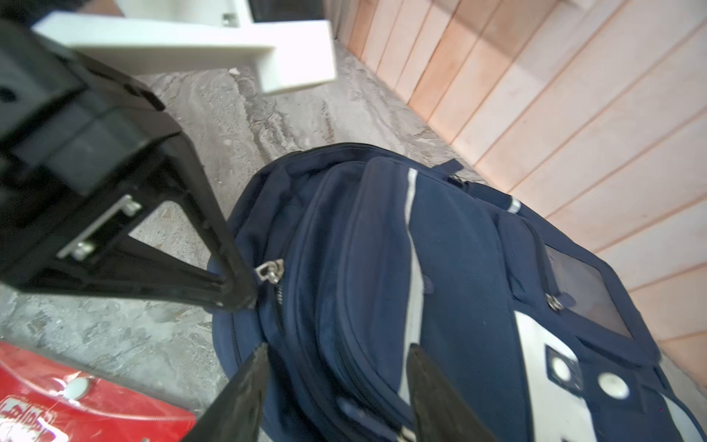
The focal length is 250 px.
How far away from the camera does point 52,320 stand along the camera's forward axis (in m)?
0.197

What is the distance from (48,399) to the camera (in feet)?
0.551

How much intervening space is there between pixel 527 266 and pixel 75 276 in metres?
0.318

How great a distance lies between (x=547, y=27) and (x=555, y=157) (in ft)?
0.590

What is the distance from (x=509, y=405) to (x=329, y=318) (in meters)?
0.137

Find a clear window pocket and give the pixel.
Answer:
(585,291)

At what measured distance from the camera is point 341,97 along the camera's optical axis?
48.6 centimetres

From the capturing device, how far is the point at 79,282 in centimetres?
8.5

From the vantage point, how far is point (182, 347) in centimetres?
20.8

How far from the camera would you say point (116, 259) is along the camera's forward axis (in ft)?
0.333

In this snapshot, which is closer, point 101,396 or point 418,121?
point 101,396

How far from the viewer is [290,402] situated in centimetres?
14.0

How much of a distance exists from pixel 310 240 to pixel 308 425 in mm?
99

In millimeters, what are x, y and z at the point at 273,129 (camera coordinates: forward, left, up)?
(384, 98, 127)

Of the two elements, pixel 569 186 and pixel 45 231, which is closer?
pixel 45 231

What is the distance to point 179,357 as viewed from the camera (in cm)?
20.3

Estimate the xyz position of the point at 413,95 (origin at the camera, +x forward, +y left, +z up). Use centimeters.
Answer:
(56.1, -17.4, 25.8)

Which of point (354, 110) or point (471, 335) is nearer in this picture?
point (471, 335)
